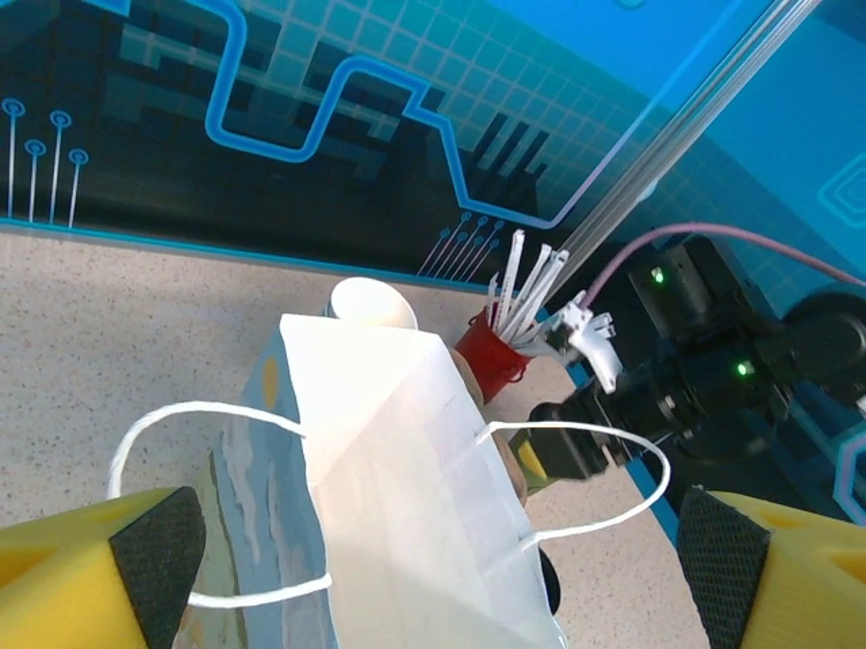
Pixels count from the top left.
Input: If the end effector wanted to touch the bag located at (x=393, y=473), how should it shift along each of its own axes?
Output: 3.4 cm to the left; 19.7 cm down; 22.2 cm forward
